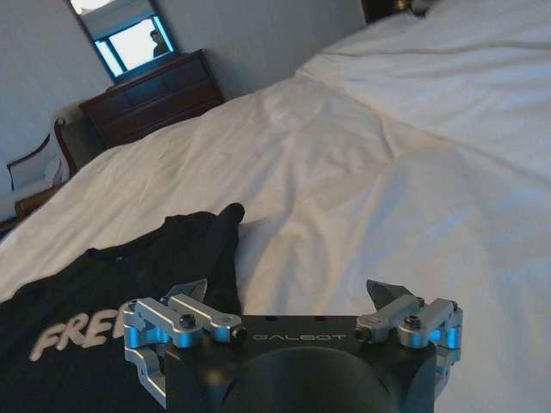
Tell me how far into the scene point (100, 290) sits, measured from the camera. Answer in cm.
51.8 cm
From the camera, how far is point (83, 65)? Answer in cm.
314.4 cm
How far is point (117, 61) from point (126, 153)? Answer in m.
2.262 m
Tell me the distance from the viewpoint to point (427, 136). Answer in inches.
22.4 in
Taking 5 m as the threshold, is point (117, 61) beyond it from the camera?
no
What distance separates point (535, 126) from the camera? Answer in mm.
378 mm
